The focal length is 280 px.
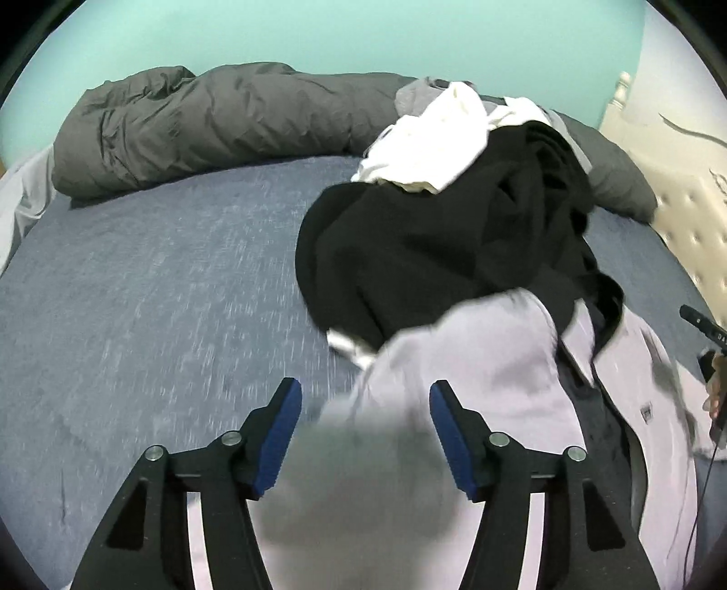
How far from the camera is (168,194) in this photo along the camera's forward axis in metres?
0.363

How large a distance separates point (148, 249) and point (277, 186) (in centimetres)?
21.4

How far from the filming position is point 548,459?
2.54 inches

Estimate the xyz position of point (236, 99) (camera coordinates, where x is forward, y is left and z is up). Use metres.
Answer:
(0.345, 0.223, 0.363)

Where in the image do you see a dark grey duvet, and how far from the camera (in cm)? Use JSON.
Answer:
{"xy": [204, 127], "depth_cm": 34.6}

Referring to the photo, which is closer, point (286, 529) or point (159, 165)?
point (286, 529)

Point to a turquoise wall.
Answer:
(317, 36)

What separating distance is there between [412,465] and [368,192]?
0.226m

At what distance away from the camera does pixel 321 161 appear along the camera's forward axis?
1.457 feet

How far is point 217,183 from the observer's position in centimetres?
38.5

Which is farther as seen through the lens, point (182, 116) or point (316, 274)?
point (182, 116)

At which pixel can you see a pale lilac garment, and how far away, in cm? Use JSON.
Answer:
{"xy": [477, 376], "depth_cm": 18.1}

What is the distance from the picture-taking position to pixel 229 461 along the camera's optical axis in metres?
0.063

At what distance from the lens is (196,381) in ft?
0.658

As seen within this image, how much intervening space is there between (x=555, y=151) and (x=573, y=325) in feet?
0.771

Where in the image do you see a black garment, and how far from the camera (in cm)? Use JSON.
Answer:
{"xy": [432, 253], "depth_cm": 23.7}

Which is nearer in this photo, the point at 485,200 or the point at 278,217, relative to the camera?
the point at 485,200

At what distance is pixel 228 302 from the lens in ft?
0.827

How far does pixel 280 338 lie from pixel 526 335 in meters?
0.204

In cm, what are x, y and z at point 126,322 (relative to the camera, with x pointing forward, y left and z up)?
(22.1, 26.0, -1.6)

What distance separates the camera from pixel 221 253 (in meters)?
0.292
